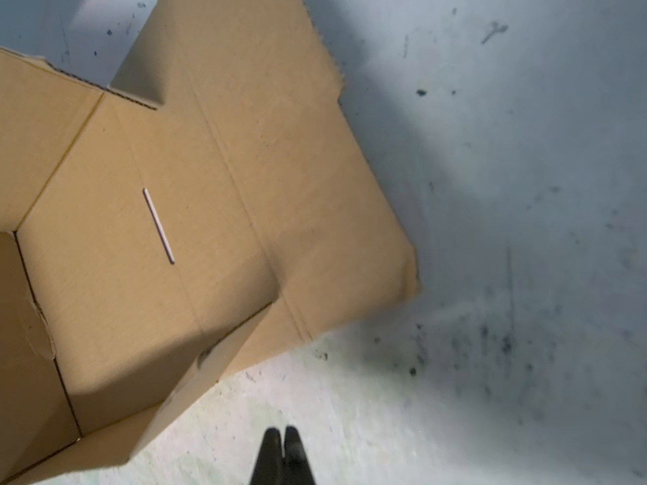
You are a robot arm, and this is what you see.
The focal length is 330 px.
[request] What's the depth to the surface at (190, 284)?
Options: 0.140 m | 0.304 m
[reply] 0.140 m
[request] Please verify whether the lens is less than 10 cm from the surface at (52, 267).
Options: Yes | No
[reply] No
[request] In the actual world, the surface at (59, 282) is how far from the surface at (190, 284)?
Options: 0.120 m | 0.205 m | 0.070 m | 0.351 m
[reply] 0.120 m
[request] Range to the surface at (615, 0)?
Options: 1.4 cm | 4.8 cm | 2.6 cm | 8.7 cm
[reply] 8.7 cm
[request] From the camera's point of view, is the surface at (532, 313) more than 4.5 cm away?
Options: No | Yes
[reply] Yes
